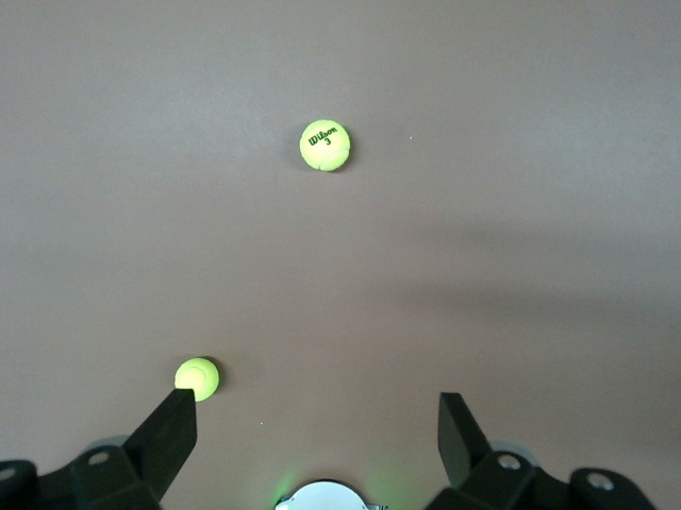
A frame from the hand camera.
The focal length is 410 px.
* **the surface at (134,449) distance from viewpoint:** 11.8 cm.
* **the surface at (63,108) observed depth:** 61.1 cm.
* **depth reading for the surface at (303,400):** 69.7 cm.
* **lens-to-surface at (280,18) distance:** 57.0 cm.
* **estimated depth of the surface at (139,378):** 70.4 cm.
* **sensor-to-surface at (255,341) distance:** 67.8 cm.
